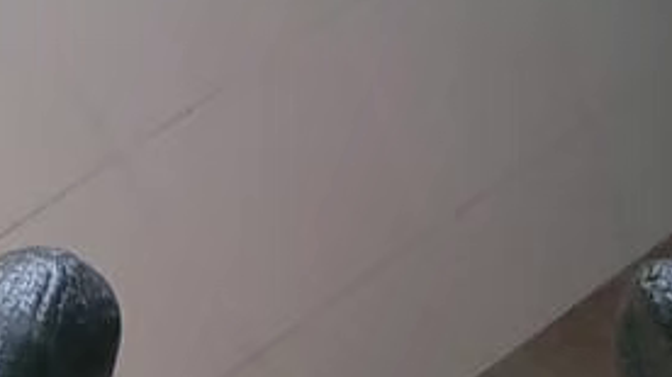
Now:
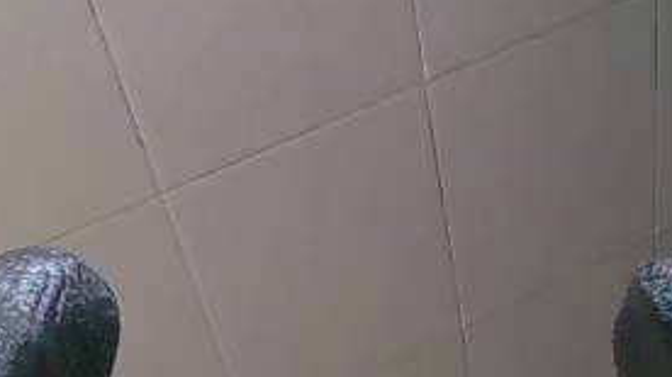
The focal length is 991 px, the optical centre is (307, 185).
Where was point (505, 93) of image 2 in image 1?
out of view
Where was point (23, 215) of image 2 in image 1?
[240, 33]
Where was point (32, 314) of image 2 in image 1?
on the gripper
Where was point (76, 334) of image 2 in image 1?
on the gripper
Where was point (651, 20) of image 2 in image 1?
out of view
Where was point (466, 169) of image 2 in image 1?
out of view
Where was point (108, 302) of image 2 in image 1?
on the gripper
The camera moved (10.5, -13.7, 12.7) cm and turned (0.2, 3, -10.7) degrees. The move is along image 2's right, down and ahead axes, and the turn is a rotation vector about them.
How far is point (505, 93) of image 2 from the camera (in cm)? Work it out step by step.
Same point in image 1: out of view, so can't triangulate
Depth ≈ 69.5 cm
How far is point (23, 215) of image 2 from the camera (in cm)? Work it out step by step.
Same point in image 1: (240, 33)
Lens distortion: small
Corrected for the turn = (240, 33) rotated by (-0.2, -3, 10.7) degrees = (217, 21)
Disparity in x = 217 - 23 = 194 px
Pixels from centre = 217 - 307 = -90 px
Depth = (focal length * move right - pixels from centre * move ahead) / disparity = (991 * 10.5 - (-90) * 12.7) / 194 = (10405.5 - (-1143)) / 194 = 11548.5 / 194 = 59.5 cm
